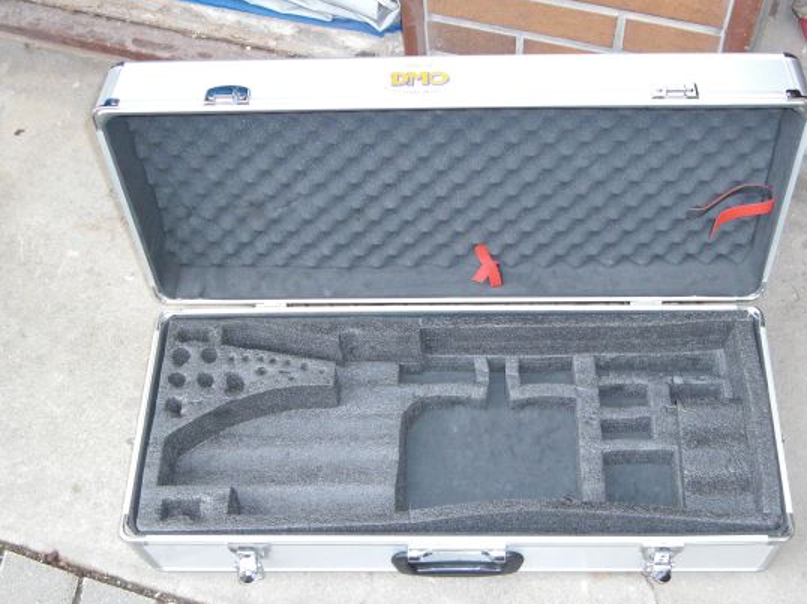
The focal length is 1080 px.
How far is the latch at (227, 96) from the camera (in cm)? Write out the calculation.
Edges: (204, 95), (250, 95)
Actual size ≈ 4.5 cm
Apparent size = 250 − 204 = 46 px
Distance from the camera = focal length × actual size / apparent size = 1080 × 4.5 / 46 = 105.7 cm
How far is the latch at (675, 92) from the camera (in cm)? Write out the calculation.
Edges: (652, 91), (699, 90)
Actual size ≈ 4.5 cm
Apparent size = √((699 − 652)² + (91 − 90)²) = 47 px
Distance from the camera = focal length × actual size / apparent size = 1080 × 4.5 / 47 = 103.4 cm
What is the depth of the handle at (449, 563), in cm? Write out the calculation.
Edges: (392, 563), (523, 563)
Actual size ≈ 14.2 cm
Apparent size = 523 − 392 = 131 px
Distance from the camera = focal length × actual size / apparent size = 1080 × 14.2 / 131 = 117.1 cm
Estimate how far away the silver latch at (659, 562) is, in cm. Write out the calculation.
Edges: (661, 546), (661, 583)
Actual size ≈ 4.0 cm
Apparent size = 583 − 546 = 37 px
Distance from the camera = focal length × actual size / apparent size = 1080 × 4.0 / 37 = 116.8 cm
